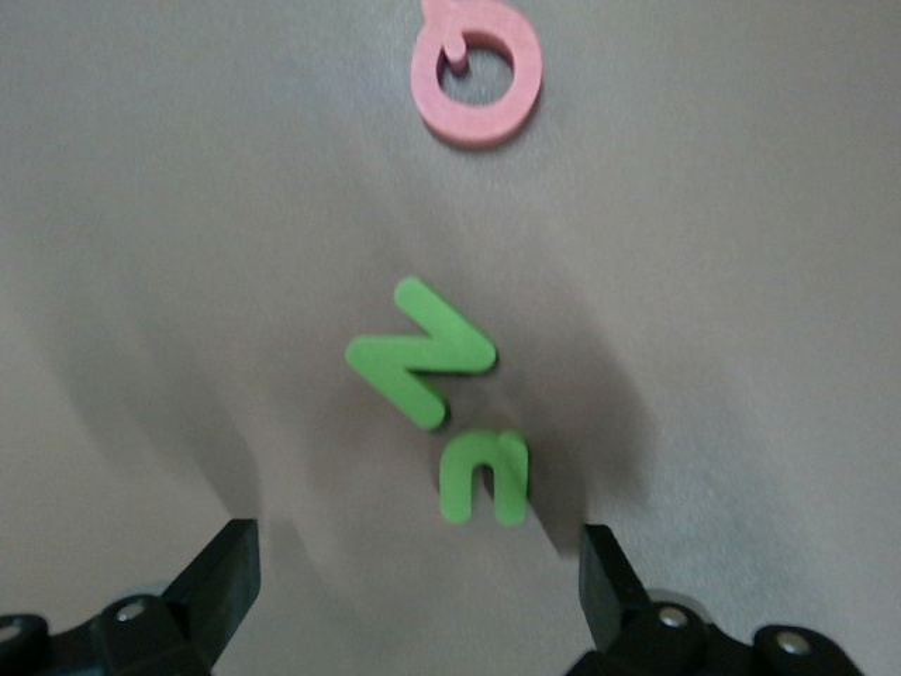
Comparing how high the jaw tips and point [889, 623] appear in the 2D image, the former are higher.
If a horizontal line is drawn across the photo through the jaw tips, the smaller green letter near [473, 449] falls above it.
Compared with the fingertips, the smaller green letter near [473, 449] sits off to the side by 15 mm to the right.
